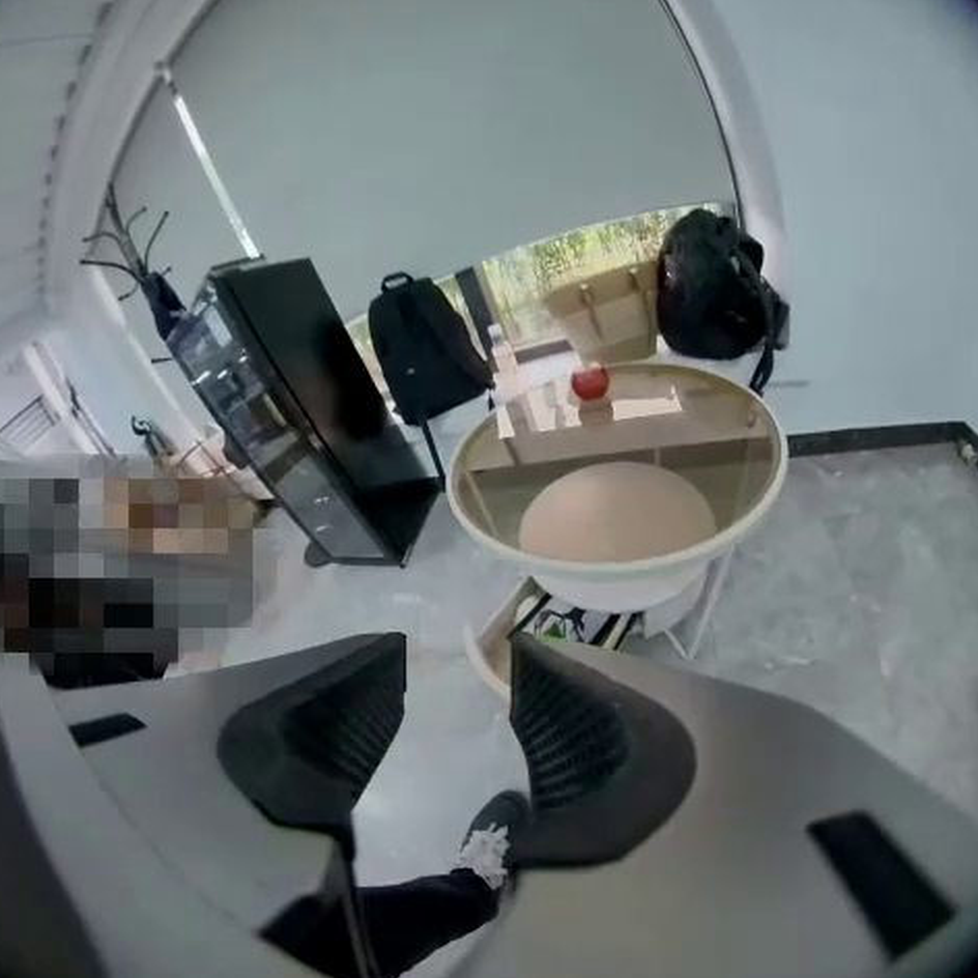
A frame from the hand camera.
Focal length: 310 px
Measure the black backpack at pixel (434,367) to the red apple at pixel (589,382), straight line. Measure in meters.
0.596 m

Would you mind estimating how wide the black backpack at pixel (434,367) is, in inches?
12.7 in

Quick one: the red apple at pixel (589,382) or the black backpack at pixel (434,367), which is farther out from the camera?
the black backpack

